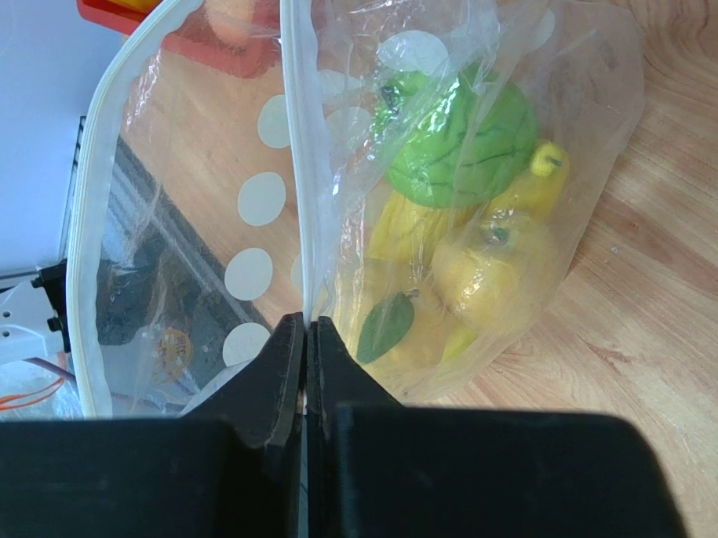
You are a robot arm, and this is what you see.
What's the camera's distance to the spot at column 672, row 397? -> approximately 11.2 inches
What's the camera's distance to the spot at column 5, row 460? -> approximately 1.2 inches
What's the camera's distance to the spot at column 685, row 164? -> approximately 10.4 inches
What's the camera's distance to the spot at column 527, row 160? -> approximately 9.7 inches
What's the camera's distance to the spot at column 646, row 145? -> approximately 10.7 inches
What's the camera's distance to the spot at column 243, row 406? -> approximately 3.2 inches
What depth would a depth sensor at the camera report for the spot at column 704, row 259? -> approximately 10.4 inches
